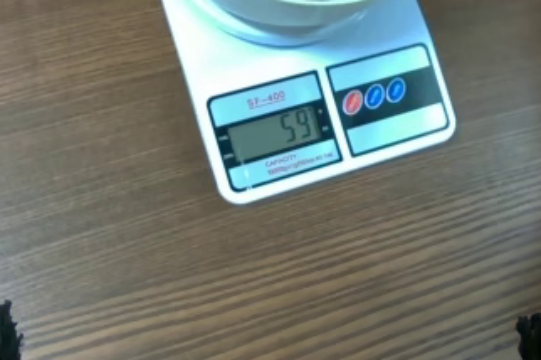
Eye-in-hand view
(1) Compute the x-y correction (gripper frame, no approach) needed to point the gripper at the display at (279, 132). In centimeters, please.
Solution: left: 0.2 / down: 5.6
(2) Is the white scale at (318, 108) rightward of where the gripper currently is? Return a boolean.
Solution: True
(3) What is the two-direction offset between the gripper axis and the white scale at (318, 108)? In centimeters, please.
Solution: right: 2.0 / down: 4.7
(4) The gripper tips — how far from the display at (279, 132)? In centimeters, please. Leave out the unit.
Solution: 22.1
